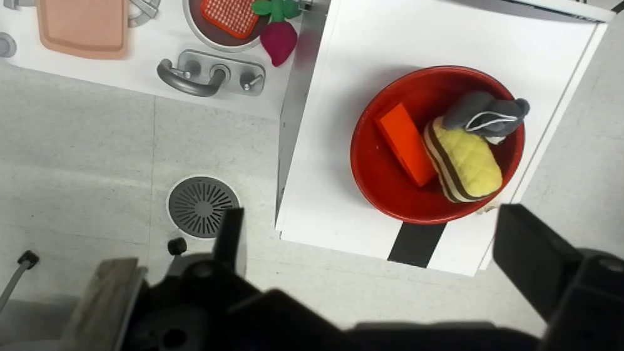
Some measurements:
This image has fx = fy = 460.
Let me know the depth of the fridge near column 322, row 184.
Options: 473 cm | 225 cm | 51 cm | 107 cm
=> 51 cm
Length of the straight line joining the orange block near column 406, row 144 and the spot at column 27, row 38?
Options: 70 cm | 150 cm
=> 70 cm
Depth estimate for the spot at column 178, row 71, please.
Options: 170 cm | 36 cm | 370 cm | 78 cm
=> 78 cm
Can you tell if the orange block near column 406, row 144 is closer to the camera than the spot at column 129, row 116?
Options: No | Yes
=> Yes
